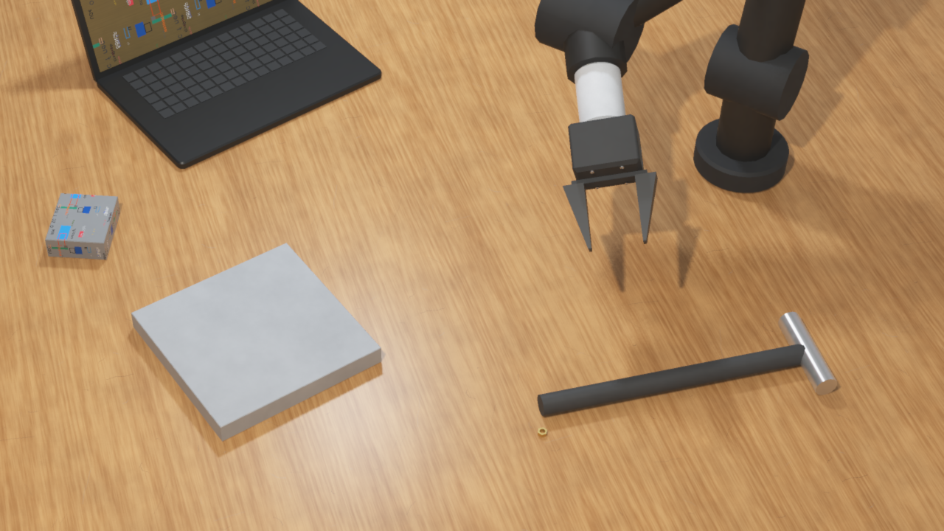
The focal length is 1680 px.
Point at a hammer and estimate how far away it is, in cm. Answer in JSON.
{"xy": [703, 373], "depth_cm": 192.9}
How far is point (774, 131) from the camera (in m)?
2.221
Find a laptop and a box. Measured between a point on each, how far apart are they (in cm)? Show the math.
Laptop: pixel (215, 68), depth ≈ 231.6 cm
Box: pixel (255, 340), depth ≈ 194.0 cm
Gap in the image plane ≈ 37.4 cm
Depth gap = 231.6 - 194.0 = 37.6 cm
Total distance = sqrt(gap in the image plane^2 + depth gap^2) = sqrt(37.4^2 + 37.6^2) = 53.0 cm
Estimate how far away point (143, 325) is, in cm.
195.1
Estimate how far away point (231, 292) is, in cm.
199.4
